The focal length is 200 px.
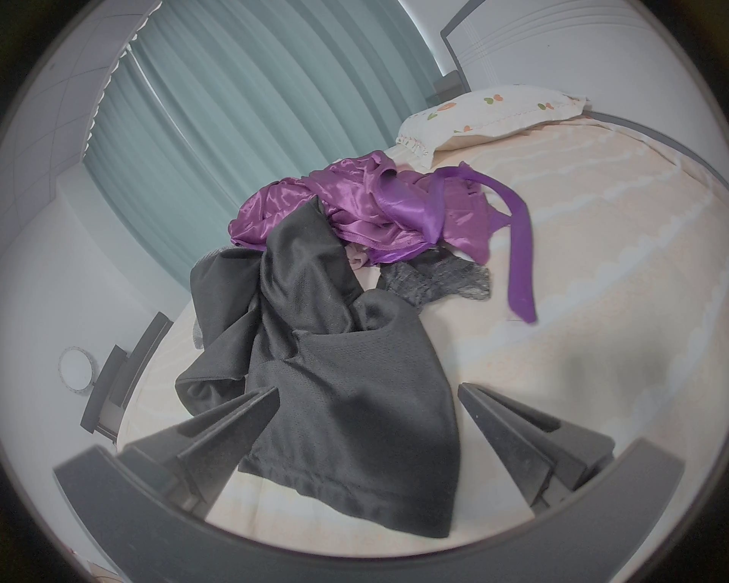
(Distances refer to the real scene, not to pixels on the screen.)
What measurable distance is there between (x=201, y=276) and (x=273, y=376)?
6.20 inches

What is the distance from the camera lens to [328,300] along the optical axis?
0.151 metres

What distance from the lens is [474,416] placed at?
74mm

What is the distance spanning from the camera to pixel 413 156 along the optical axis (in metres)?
0.467

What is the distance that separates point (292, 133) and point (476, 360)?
1.470 metres

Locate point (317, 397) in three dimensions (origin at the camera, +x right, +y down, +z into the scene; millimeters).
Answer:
(-28, 64, 109)

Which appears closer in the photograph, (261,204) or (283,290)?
(283,290)

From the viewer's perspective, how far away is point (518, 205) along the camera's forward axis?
140 mm

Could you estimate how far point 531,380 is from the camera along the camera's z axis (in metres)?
0.074

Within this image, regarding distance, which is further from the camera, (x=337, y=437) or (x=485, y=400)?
(x=337, y=437)

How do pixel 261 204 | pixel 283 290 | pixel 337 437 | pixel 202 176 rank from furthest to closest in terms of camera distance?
pixel 202 176 → pixel 261 204 → pixel 283 290 → pixel 337 437

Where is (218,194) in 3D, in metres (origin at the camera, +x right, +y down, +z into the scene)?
(-1.154, -0.773, 1.242)

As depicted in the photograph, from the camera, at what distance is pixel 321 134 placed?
1011 mm

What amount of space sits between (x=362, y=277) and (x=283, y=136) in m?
1.369

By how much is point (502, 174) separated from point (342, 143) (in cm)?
120.1

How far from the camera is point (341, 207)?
0.202 meters

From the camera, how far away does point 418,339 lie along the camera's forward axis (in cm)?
10.2

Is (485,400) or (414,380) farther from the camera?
(414,380)

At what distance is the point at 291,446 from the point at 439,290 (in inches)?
5.53

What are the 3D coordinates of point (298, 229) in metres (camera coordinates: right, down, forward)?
(-0.063, -0.061, 0.181)

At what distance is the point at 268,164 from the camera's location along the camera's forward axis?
1126 mm

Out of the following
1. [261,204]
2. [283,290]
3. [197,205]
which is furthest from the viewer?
[197,205]

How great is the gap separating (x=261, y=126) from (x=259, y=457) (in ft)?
5.131
